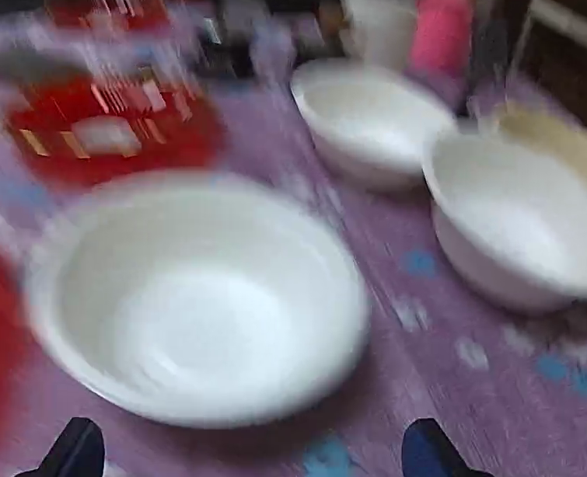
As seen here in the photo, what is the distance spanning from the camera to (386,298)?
256 mm

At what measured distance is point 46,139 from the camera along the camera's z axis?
1.010 ft

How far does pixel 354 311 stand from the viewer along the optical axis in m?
0.189

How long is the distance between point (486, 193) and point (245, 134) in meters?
0.188

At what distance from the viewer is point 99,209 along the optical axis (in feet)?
0.677

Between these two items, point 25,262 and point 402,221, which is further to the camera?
point 402,221

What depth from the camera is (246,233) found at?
22.9 cm

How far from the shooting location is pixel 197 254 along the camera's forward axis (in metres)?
0.227

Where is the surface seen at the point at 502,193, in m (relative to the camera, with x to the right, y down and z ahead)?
(0.155, -0.036, 0.330)

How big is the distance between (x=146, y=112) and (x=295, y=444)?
280 mm

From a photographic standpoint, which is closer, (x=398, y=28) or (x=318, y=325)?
(x=318, y=325)

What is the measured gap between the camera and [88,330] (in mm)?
173

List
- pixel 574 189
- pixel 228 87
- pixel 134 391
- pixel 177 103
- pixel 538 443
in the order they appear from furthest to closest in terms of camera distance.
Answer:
pixel 228 87 > pixel 177 103 > pixel 574 189 > pixel 538 443 > pixel 134 391

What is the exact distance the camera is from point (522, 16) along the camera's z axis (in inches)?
59.55

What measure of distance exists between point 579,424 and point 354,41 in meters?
0.404

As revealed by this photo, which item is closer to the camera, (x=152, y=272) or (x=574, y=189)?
(x=152, y=272)

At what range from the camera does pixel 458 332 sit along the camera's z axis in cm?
24.7

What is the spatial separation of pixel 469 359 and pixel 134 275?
0.570ft

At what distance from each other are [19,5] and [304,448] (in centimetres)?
152.7

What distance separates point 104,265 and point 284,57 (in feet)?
1.399

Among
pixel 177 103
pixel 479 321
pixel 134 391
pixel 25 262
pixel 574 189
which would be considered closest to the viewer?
pixel 134 391

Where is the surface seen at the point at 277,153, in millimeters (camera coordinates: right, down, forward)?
(-12, -64, 354)

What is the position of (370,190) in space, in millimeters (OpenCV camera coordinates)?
(55, -35, 340)
